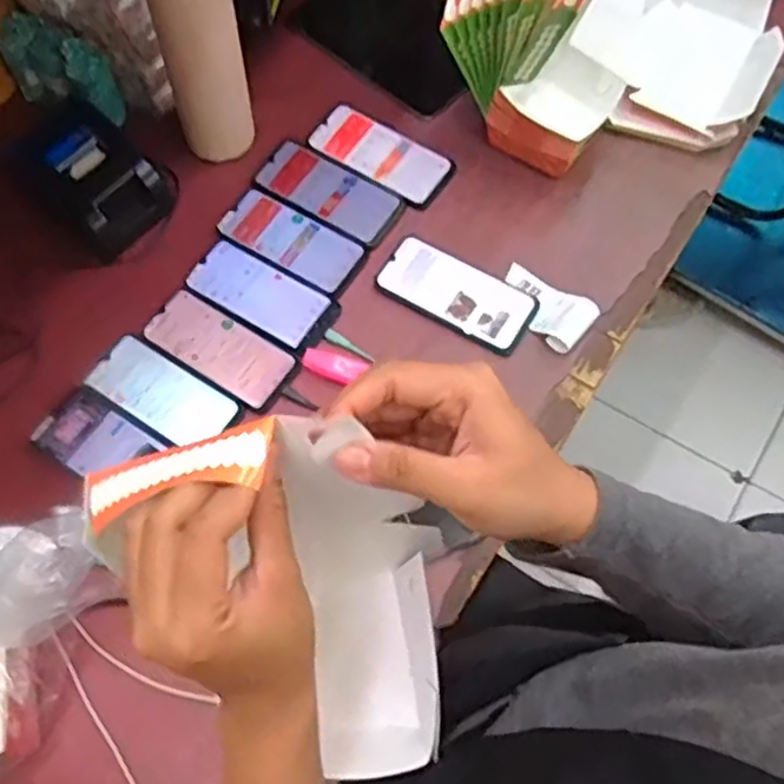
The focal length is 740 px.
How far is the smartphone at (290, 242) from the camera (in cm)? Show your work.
Edges: (229, 209), (351, 276)
Physical size parallel to the image plane ~ 15.6 cm
Size in the image = sqrt((351 - 229)**2 + (276 - 209)**2) = 139 px
Distance from the camera = focal length * physical size / size in the image = 740 * 15.6 / 139 = 83.1 cm
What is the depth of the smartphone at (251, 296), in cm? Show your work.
Edges: (201, 261), (323, 332)
Physical size parallel to the image plane ~ 15.4 cm
Size in the image = sqrt((323 - 201)**2 + (332 - 261)**2) = 141 px
Distance from the camera = focal length * physical size / size in the image = 740 * 15.4 / 141 = 80.8 cm
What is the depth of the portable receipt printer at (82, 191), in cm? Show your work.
Edges: (36, 124), (154, 228)
Physical size parallel to the image plane ~ 17.3 cm
Size in the image = sqrt((154 - 36)**2 + (228 - 124)**2) = 157 px
Distance from the camera = focal length * physical size / size in the image = 740 * 17.3 / 157 = 81.5 cm
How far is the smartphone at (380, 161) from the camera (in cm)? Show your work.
Edges: (322, 122), (440, 188)
Physical size parallel to the image plane ~ 16.0 cm
Size in the image = sqrt((440 - 322)**2 + (188 - 122)**2) = 135 px
Distance from the camera = focal length * physical size / size in the image = 740 * 16.0 / 135 = 87.7 cm
